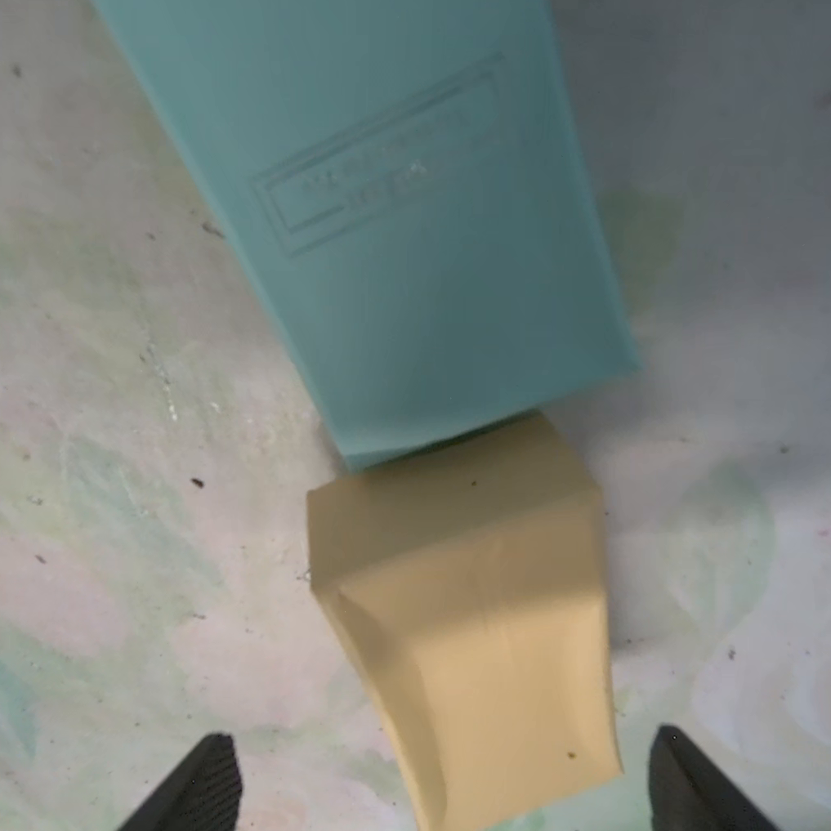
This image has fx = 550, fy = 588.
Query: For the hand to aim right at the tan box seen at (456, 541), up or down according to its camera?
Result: Up.
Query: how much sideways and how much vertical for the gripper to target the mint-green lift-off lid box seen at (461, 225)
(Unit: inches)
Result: Right: 0.1 inches, up: 3.1 inches.
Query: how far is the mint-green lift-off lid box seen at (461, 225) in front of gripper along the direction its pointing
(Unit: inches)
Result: Roughly 0.6 inches.
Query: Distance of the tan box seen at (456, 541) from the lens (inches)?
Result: Roughly 3.3 inches.
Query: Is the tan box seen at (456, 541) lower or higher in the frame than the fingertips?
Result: Higher.
